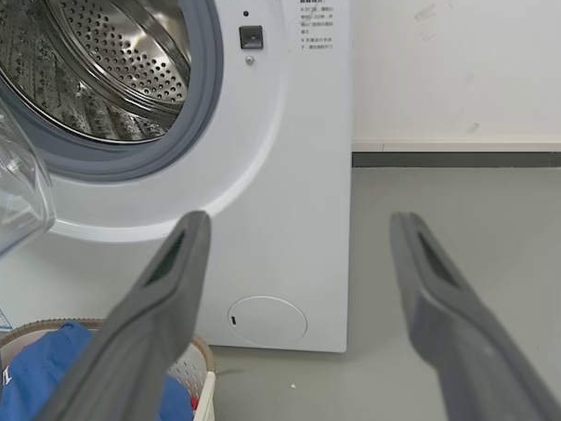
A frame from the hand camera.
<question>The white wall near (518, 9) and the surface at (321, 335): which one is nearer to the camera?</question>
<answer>Between the white wall near (518, 9) and the surface at (321, 335), the one that comes first in depth is the surface at (321, 335).</answer>
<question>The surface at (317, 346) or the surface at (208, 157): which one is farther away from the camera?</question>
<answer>Of the surface at (317, 346) and the surface at (208, 157), the one with the larger depth is the surface at (317, 346).</answer>
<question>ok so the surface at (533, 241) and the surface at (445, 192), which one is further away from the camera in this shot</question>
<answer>Of the surface at (533, 241) and the surface at (445, 192), the one with the larger depth is the surface at (445, 192).</answer>
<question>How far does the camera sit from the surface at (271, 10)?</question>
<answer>In this image, the depth of the surface at (271, 10) is roughly 426 mm.</answer>
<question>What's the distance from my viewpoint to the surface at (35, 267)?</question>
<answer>Looking through the camera, the surface at (35, 267) is about 652 mm away.</answer>
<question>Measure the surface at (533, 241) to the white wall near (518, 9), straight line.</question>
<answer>The vector from the surface at (533, 241) to the white wall near (518, 9) has a length of 477 mm.</answer>
